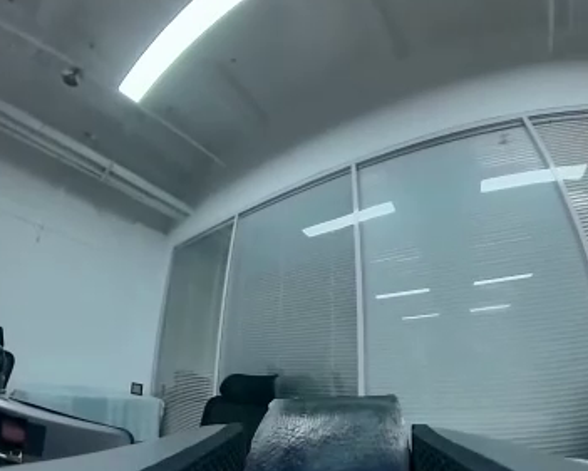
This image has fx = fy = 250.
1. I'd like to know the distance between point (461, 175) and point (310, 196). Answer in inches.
37.7 in
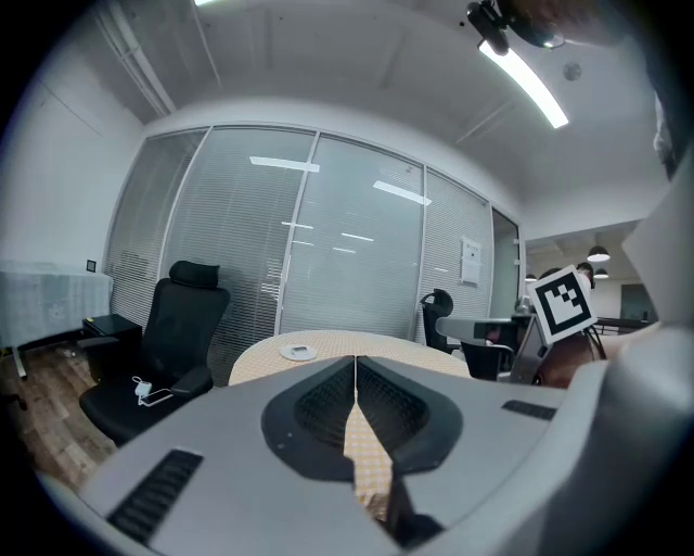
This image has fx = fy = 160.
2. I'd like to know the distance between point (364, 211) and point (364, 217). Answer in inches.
2.2 in
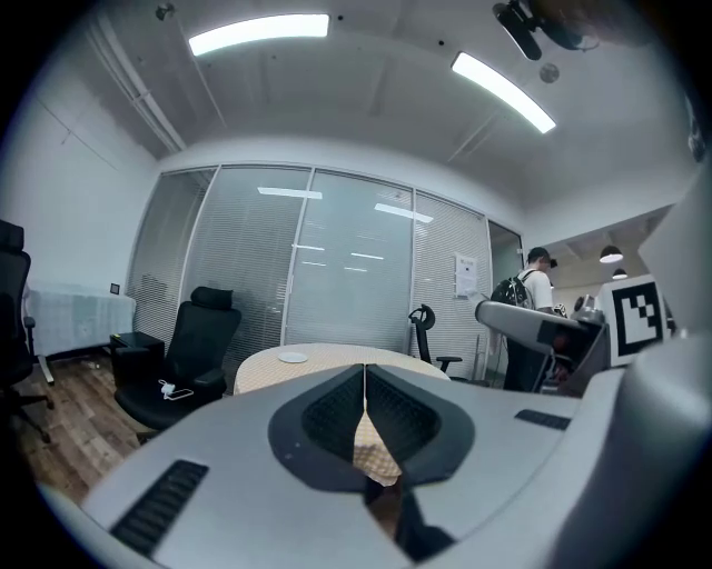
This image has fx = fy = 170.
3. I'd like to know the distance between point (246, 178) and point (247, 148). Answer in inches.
17.6 in
